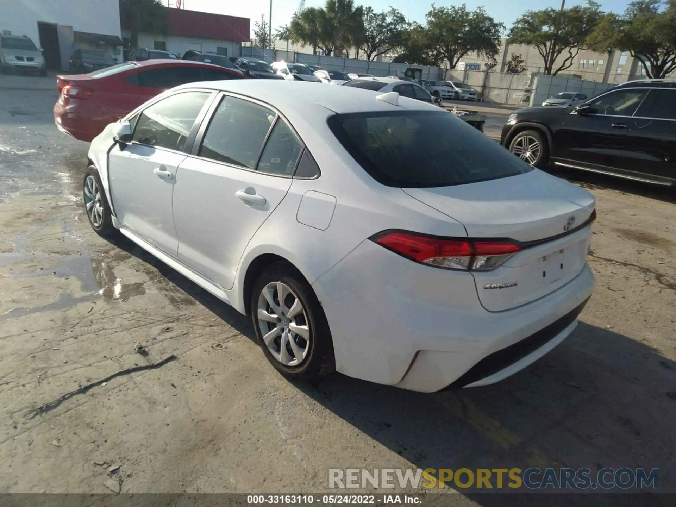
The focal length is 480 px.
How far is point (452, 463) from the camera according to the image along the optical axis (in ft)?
7.79

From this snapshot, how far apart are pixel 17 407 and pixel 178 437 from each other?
90cm

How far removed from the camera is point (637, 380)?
121 inches

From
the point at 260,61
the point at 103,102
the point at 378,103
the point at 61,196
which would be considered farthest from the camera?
the point at 260,61

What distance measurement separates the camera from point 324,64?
40.4 m

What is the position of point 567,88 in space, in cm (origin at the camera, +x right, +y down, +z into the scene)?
(1794, -1288, 3778)

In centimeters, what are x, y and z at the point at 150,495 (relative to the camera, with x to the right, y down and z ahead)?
(-82, 106, 212)

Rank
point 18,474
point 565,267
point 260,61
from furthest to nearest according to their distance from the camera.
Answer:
point 260,61 > point 565,267 > point 18,474

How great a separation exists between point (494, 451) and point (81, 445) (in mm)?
2038

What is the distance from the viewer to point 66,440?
2.36m

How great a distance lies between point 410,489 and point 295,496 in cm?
53

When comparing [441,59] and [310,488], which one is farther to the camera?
[441,59]

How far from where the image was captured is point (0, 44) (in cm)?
2495

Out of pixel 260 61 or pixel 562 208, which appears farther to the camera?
pixel 260 61

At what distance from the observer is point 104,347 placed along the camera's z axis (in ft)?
10.1

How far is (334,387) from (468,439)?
0.80 m

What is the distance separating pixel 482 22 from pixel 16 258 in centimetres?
5293

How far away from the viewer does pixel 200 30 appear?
4338 centimetres

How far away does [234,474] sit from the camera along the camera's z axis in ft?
7.34

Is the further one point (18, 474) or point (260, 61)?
point (260, 61)

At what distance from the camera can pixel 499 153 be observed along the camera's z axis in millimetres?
3156

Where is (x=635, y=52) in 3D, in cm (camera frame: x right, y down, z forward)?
(2274, -1539, 3700)

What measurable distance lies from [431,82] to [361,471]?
37502 millimetres
